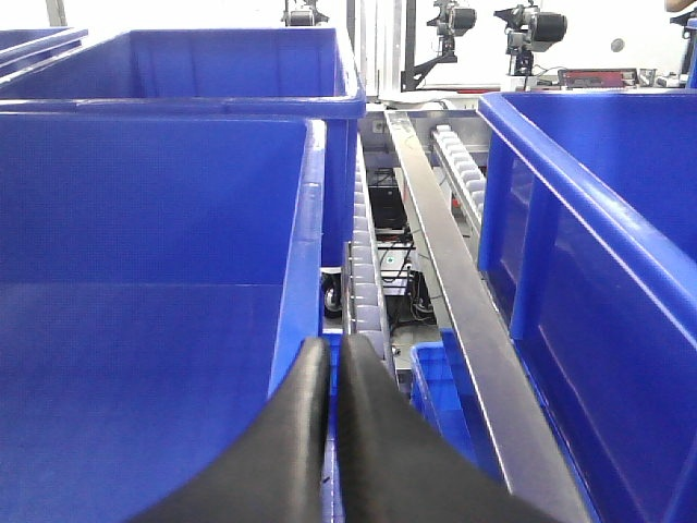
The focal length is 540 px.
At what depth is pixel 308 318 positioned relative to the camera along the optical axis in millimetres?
200

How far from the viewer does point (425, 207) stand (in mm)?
593

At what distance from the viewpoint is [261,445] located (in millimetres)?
74

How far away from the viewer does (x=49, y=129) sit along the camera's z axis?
1.392ft

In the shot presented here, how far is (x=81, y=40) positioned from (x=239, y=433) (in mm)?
755

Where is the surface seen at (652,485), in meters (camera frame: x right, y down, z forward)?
(0.146, 0.113, 0.246)

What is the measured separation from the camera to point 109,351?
1.349ft

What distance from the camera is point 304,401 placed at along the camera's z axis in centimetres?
8.6

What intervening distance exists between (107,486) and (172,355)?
11.2 centimetres

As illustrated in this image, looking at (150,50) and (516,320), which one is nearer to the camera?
(516,320)

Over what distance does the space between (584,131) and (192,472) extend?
40.7 centimetres

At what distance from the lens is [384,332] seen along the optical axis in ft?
1.498

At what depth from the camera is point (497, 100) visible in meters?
0.442

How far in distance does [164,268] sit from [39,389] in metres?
0.140

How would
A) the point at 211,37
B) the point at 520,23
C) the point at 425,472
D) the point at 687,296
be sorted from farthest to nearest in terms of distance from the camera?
the point at 520,23, the point at 211,37, the point at 687,296, the point at 425,472

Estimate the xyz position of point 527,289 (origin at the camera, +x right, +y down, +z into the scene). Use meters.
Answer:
(0.139, 0.037, 0.386)

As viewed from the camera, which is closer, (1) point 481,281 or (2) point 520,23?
(1) point 481,281

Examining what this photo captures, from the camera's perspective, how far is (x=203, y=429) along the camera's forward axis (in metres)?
0.343

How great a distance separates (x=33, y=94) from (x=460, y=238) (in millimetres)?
461

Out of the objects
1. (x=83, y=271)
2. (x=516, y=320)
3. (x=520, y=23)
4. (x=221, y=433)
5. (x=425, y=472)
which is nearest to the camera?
(x=425, y=472)

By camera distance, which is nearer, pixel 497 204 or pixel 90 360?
pixel 90 360

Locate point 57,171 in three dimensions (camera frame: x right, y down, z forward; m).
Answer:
(-0.226, -0.055, 0.439)

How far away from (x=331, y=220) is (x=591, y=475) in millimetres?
291
